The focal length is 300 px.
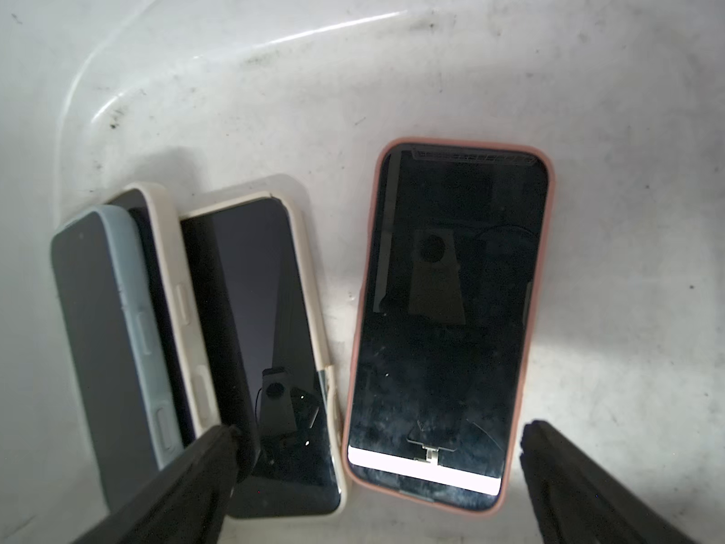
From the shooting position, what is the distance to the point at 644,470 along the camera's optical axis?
0.122 metres

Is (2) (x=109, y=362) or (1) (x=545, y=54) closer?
(1) (x=545, y=54)

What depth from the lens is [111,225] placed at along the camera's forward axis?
138mm

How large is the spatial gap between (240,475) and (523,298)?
0.517ft

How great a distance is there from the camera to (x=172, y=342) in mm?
144

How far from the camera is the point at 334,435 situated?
14.8 centimetres

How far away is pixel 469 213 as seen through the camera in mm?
125

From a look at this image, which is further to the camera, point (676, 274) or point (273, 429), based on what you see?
point (273, 429)

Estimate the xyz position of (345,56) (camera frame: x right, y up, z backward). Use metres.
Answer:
(-0.008, 0.093, -0.140)

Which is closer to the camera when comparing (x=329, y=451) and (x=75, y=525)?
(x=329, y=451)

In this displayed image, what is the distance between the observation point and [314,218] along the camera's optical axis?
152mm

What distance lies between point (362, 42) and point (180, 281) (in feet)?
0.432

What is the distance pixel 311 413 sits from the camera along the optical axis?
14.9 cm

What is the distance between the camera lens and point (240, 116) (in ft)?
0.509

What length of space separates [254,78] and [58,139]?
10.9 centimetres

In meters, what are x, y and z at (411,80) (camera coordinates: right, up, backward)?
(0.022, 0.080, -0.134)

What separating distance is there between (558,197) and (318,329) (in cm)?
12.0
